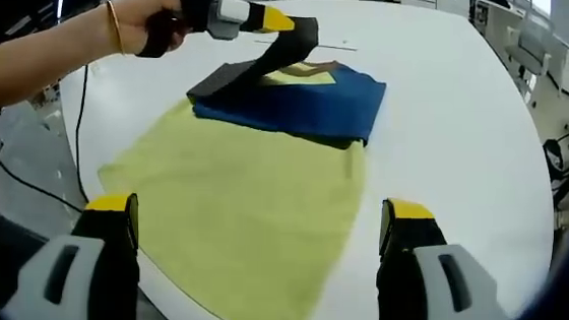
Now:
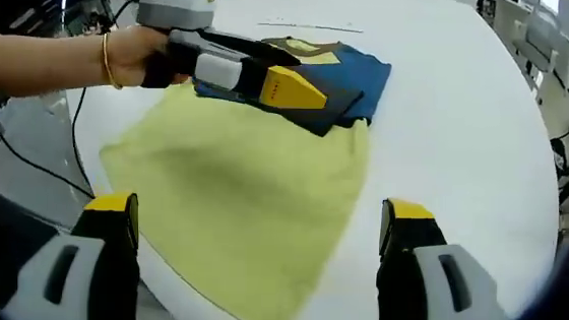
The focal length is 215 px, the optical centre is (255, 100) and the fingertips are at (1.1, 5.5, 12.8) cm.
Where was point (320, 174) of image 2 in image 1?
[319, 191]
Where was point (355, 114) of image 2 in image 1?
[351, 134]
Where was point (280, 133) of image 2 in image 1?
[280, 151]
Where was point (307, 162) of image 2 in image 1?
[306, 179]
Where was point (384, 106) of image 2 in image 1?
[380, 125]
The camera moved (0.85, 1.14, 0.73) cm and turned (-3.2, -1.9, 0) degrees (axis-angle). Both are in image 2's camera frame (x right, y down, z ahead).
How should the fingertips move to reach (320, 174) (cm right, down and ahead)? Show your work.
Match in image 1: (319, 191)
Lens distortion: small
With the camera's turn undone = (319, 191) rotated by (3.2, 1.9, 0) degrees = (325, 178)
Shift in x = 325 - 320 = 5 px, too small to triangulate
Depth ~ 19.9 cm
Right of the camera ~ 6.5 cm
Down from the camera ~ 7.4 cm
Offset = (right, down, depth) - fingertips = (6.5, 7.4, 19.9) - (1.1, 5.5, 12.8) = (5.4, 1.9, 7.1) cm
Between the fingers? no
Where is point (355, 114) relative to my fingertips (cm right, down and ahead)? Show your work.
Match in image 1: (351, 134)
Lens distortion: small
With the camera's turn undone = (351, 134) rotated by (3.2, 1.9, 0) degrees = (359, 122)
Shift in y = 122 - 114 = 8 px, too small to triangulate
Depth ~ 23.5 cm
Right of the camera ~ 11.8 cm
Down from the camera ~ 1.7 cm
Offset = (right, down, depth) - fingertips = (11.8, 1.7, 23.5) - (1.1, 5.5, 12.8) = (10.7, -3.8, 10.7) cm
Between the fingers? no
